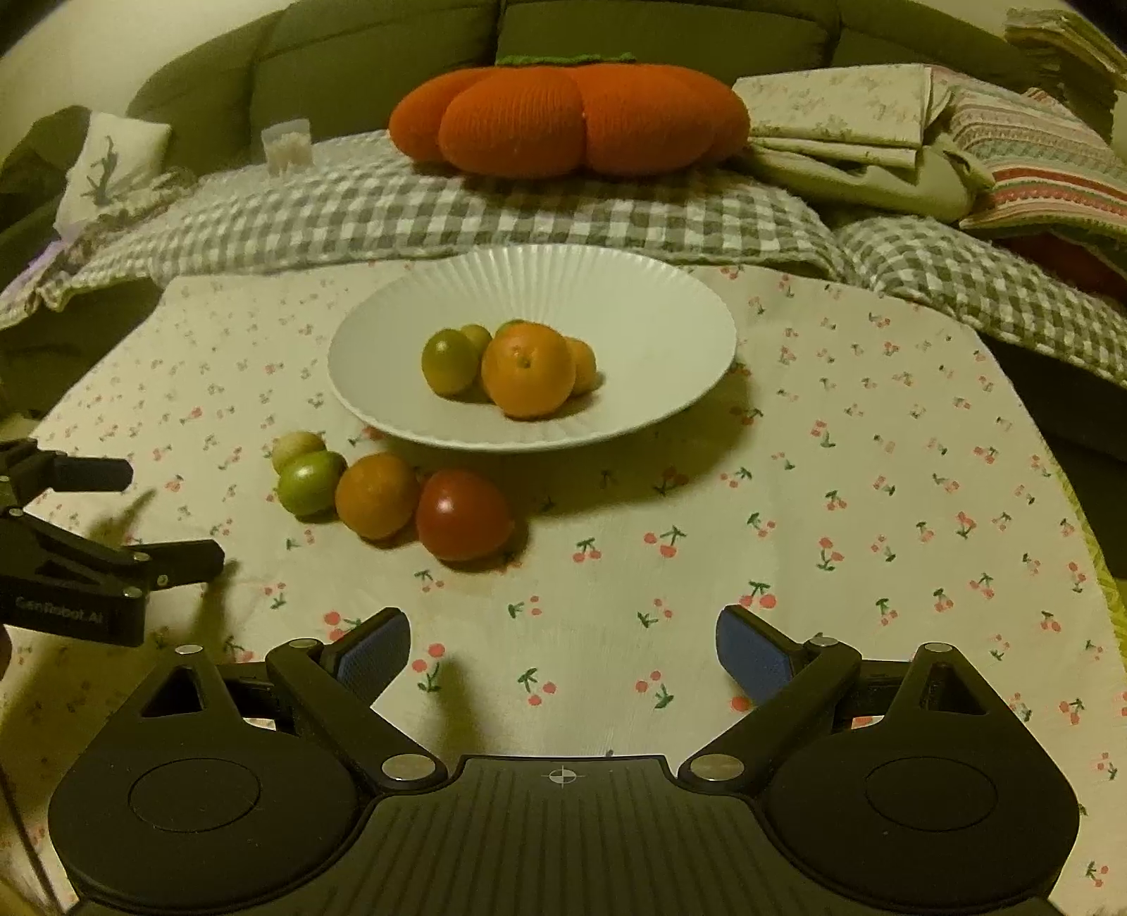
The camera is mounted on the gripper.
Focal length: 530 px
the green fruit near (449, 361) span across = 0.029 m.
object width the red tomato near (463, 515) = 0.038 m.
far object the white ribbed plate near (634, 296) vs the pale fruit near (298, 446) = The white ribbed plate.
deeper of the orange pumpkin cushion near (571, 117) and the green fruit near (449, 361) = The orange pumpkin cushion.
